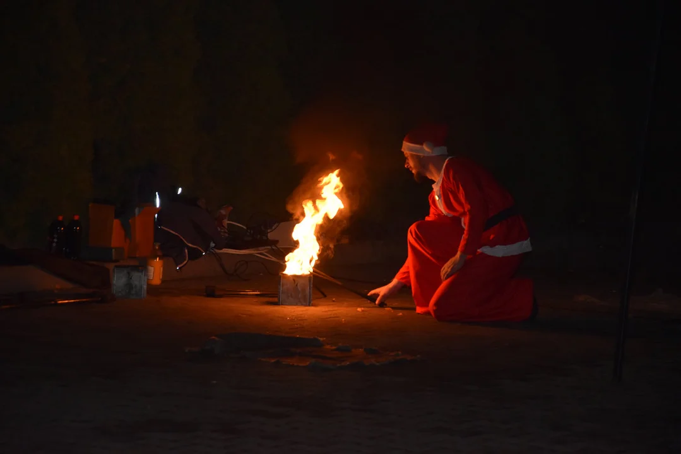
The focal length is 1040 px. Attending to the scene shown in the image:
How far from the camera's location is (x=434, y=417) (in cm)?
550

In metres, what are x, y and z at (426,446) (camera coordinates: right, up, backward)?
(0.40, -1.03, -4.88)

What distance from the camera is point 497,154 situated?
30.0 meters

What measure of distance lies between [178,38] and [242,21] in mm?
2363

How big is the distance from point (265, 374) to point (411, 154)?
14.8 ft

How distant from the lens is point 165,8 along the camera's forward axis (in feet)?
51.9

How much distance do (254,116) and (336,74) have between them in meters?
4.12

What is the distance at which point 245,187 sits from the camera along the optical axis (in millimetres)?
18375

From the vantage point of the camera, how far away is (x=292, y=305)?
11078 mm

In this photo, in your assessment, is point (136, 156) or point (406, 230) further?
point (406, 230)

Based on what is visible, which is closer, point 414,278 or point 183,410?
point 183,410

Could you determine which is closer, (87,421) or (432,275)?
(87,421)

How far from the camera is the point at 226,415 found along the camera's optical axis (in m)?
5.44

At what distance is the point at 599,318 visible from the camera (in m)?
10.6

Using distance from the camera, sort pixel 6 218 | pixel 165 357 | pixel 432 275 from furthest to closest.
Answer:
pixel 6 218
pixel 432 275
pixel 165 357

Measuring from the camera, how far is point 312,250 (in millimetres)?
11570

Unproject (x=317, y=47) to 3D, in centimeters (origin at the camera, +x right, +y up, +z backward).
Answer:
(-48, 376, -2178)

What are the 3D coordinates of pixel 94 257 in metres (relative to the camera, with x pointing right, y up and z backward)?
(-3.04, -0.38, -12.86)

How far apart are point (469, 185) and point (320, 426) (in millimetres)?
5036

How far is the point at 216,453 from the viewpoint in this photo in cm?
467

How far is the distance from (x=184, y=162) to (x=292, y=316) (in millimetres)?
7043

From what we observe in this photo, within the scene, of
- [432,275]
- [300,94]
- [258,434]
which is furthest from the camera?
[300,94]

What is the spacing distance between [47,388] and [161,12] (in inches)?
418
